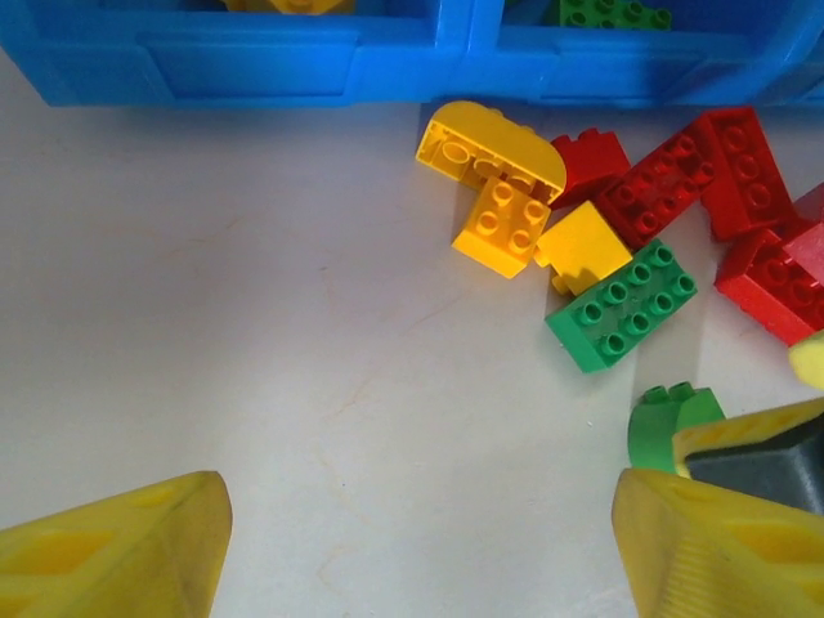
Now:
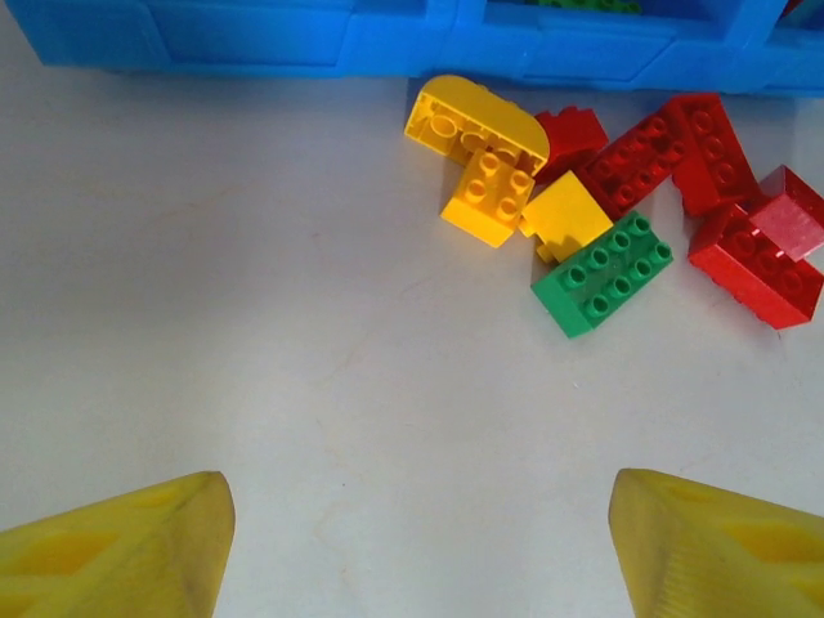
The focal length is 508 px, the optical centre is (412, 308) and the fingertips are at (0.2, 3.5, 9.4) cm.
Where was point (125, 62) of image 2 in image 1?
[129, 101]
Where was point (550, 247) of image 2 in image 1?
[565, 280]
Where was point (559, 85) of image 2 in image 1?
[580, 105]
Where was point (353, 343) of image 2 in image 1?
[358, 381]
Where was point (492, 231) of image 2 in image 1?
[505, 263]
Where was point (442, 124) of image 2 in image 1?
[454, 151]
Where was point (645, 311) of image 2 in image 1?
[667, 342]
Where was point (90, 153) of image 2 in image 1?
[97, 192]
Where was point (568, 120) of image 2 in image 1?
[587, 144]
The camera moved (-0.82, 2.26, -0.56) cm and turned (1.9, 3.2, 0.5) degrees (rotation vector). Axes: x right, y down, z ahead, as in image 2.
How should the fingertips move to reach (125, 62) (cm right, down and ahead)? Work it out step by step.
Same point in image 1: (129, 101)
Lens distortion: small
With the camera's turn undone = (129, 101) rotated by (-1.9, -3.2, -0.5) degrees = (93, 116)
Shift in y = 116 − 62 = 54 px
Pixels from centre = 116 − 308 = -192 px
Depth = (focal length × move down − pixels from centre × move ahead) ÷ shift = (508 × 2.26 − (-192) × (-0.56)) ÷ 54 = (1148.08 − 107.52) ÷ 54 = 1040.56 ÷ 54 = 19.3 cm
Right of the camera ≈ -11.1 cm
Down from the camera ≈ -9.5 cm
Offset = (right, down, depth) − fingertips = (-11.1, -9.5, 19.3) − (0.2, 3.5, 9.4) = (-11.3, -13.0, 9.9) cm
If I closed now, would that point be between the fingertips? no
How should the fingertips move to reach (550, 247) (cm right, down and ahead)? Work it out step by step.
Same point in image 1: (565, 280)
Lens distortion: small
With the camera's turn undone = (565, 280) rotated by (-1.9, -3.2, -0.5) degrees = (534, 296)
Shift in y = 296 − 247 = 49 px
Pixels from centre = 296 − 308 = -12 px
Depth = (focal length × move down − pixels from centre × move ahead) ÷ shift = (508 × 2.26 − (-12) × (-0.56)) ÷ 49 = (1148.08 − 6.72) ÷ 49 = 1141.36 ÷ 49 = 23.3 cm
Right of the camera = (x − centre x) × depth ÷ focal length = (550 − 412) × 23.3 ÷ 508 = 6.3 cm
Down from the camera = (y − centre y) × depth ÷ focal length = (247 − 308) × 23.3 ÷ 508 = -2.8 cm
Offset = (right, down, depth) − fingertips = (6.3, -2.8, 23.3) − (0.2, 3.5, 9.4) = (6.1, -6.3, 13.9) cm
If I closed now, would that point be between the fingertips? no
